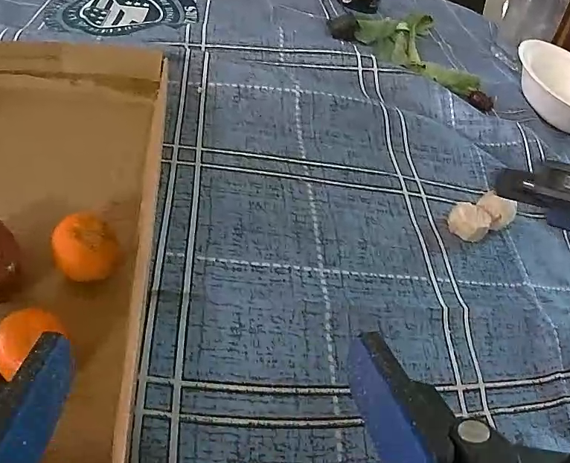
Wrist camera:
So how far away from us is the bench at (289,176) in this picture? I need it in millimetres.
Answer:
The depth is 287 mm.
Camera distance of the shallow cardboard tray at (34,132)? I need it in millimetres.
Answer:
Looks like 249 mm.
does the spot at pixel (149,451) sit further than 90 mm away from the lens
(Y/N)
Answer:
Y
